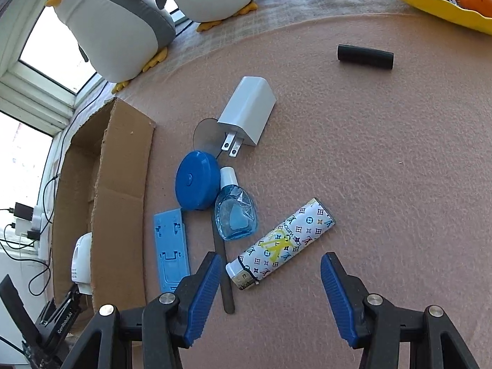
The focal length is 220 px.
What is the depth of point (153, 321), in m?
0.059
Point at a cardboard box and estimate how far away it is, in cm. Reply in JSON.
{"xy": [124, 201], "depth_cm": 17.3}
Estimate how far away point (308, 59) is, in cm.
17.9
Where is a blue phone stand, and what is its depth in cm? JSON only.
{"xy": [172, 248], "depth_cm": 17.3}
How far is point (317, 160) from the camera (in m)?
0.155
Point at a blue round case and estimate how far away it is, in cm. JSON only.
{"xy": [196, 180], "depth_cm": 16.2}
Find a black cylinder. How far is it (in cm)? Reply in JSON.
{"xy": [364, 57], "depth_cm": 14.9}
